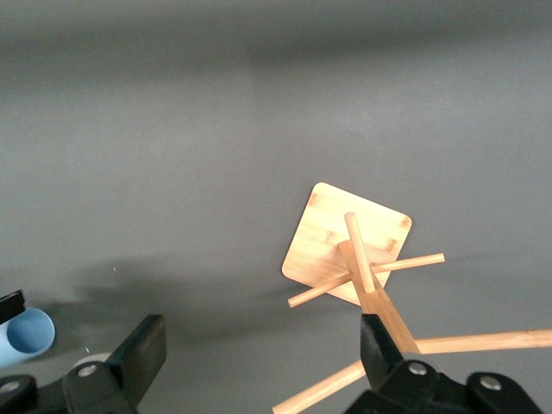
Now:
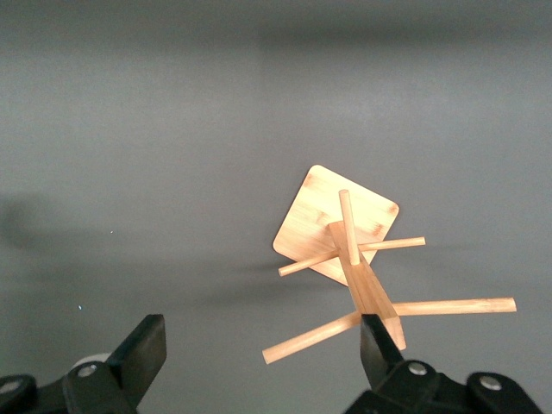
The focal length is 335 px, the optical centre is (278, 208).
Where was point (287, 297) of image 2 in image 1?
[302, 323]
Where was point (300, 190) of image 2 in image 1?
[305, 210]
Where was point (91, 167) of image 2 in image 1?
[89, 204]
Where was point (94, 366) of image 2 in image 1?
on the gripper
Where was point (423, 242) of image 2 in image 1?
[441, 259]
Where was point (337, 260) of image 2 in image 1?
[351, 283]
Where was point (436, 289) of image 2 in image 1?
[461, 303]
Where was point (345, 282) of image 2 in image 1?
[361, 307]
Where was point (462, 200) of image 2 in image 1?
[479, 206]
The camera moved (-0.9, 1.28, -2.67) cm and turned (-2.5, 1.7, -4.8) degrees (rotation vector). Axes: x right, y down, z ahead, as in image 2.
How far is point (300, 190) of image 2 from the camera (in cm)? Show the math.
In image 1: (305, 210)
Lens distortion: small
Corrected for the turn = (305, 210) rotated by (2.5, -1.7, 4.8) degrees = (295, 197)
Shift in y = 197 - 190 = 7 px, too small to triangulate
Estimated depth: about 54.9 cm
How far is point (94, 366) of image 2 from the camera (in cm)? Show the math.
In image 1: it moves with the camera, so can't triangulate
Estimated depth: about 10.5 cm
